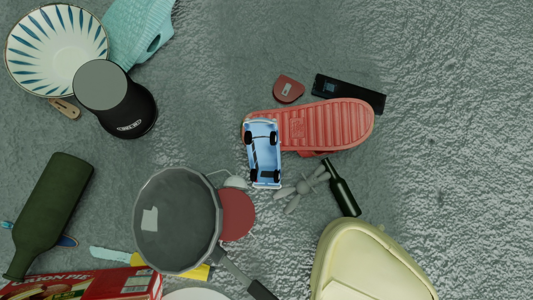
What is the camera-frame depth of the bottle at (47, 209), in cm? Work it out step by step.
Edge pixels: (77, 157), (9, 279)
True size parallel to the image plane ≈ 22.9 cm
Size in pixels = √((77 - 9)² + (279 - 157)²) = 140 px
Focal length ≈ 380 px
Distance from the camera = focal length · true size / size in pixels = 380 · 22.9 / 140 = 62.2 cm
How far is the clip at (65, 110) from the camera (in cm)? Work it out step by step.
Edge pixels: (49, 98), (78, 118)
True size parallel to the image plane ≈ 6.5 cm
Size in pixels = √((78 - 49)² + (118 - 98)²) = 35 px
Distance from the camera = focal length · true size / size in pixels = 380 · 6.5 / 35 = 70.6 cm
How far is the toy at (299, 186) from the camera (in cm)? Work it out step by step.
Edge pixels: (283, 209), (330, 173)
True size parallel to the image plane ≈ 10.9 cm
Size in pixels = √((330 - 283)² + (209 - 173)²) = 59 px
Distance from the camera = focal length · true size / size in pixels = 380 · 10.9 / 59 = 70.2 cm
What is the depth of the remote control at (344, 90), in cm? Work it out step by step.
Edge pixels: (313, 83), (384, 105)
True size parallel to the image plane ≈ 14.9 cm
Size in pixels = √((384 - 313)² + (105 - 83)²) = 74 px
Distance from the camera = focal length · true size / size in pixels = 380 · 14.9 / 74 = 76.5 cm
